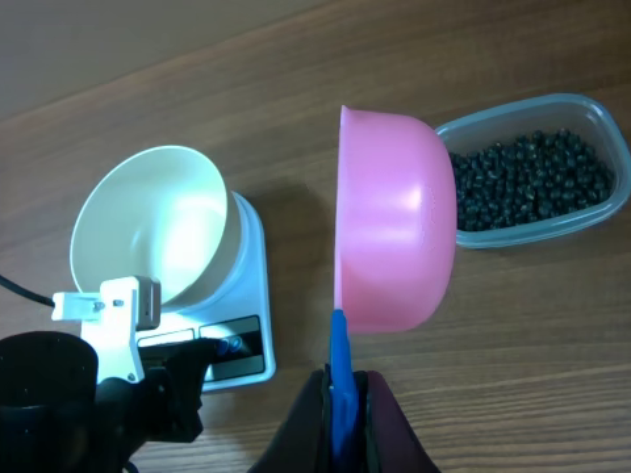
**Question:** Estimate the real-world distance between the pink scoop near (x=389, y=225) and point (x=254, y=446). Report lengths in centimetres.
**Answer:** 35.8

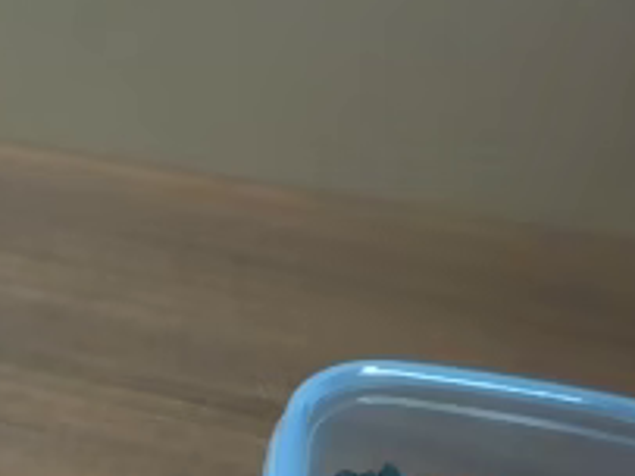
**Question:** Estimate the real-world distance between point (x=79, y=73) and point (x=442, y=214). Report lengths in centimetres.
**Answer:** 23.5

